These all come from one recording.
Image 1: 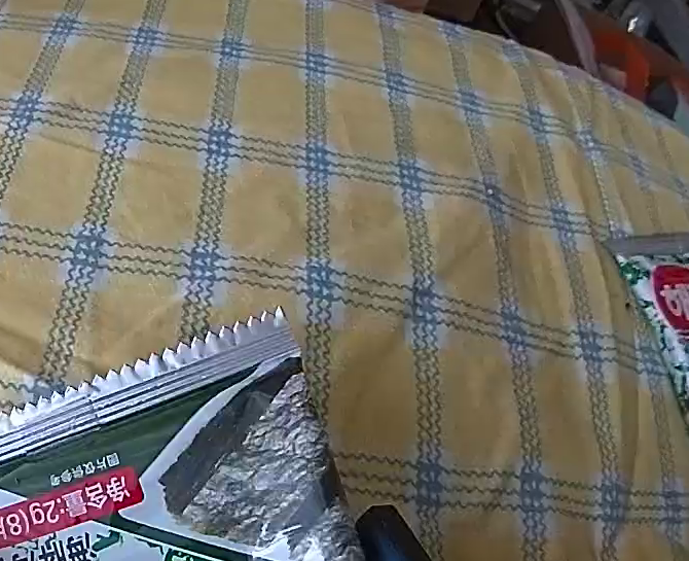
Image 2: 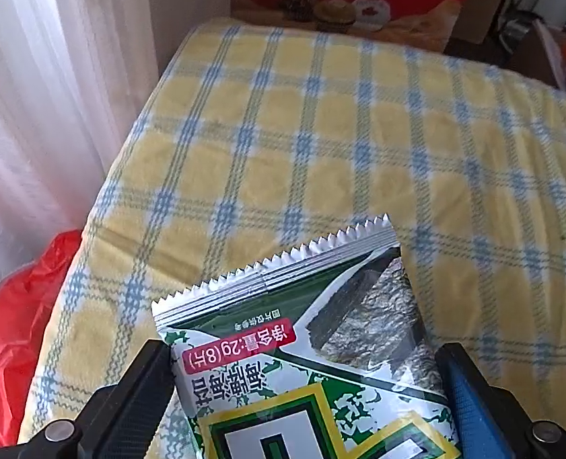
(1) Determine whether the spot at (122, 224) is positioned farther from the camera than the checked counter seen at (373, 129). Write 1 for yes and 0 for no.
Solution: 0
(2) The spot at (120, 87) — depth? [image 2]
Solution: Its depth is about 229 millimeters.
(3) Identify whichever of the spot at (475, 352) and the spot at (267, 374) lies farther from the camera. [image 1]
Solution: The spot at (475, 352) is further away.
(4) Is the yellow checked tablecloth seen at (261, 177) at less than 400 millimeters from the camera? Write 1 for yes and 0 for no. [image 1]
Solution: 1
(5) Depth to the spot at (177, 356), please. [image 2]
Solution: Roughly 111 millimeters from the viewpoint.
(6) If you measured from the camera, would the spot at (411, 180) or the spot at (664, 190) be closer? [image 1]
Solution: The spot at (411, 180), by the look of it.
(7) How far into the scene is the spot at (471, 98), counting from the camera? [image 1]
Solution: 230 millimeters.
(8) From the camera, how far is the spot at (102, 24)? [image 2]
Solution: Depth: 188 millimeters.
